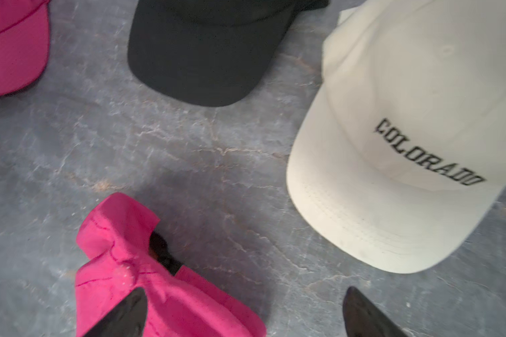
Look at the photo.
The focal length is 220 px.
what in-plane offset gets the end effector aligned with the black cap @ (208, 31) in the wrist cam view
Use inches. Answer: Slide 1.5 in left and 4.3 in up.
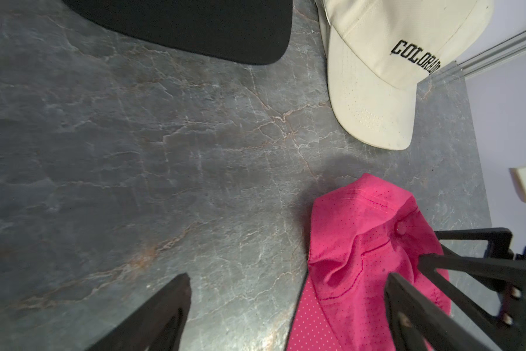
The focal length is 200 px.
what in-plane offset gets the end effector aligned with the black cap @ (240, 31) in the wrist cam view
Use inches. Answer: Slide 1.3 in left and 4.4 in up.
